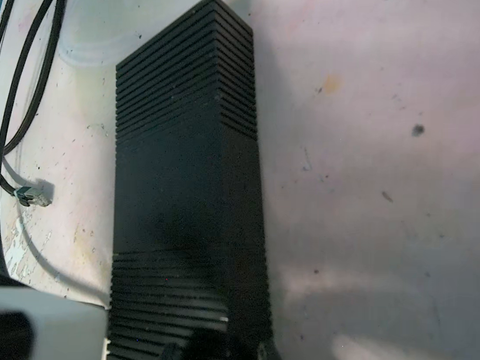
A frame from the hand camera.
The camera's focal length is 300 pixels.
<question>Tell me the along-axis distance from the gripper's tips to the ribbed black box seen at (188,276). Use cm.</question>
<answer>1.7 cm</answer>
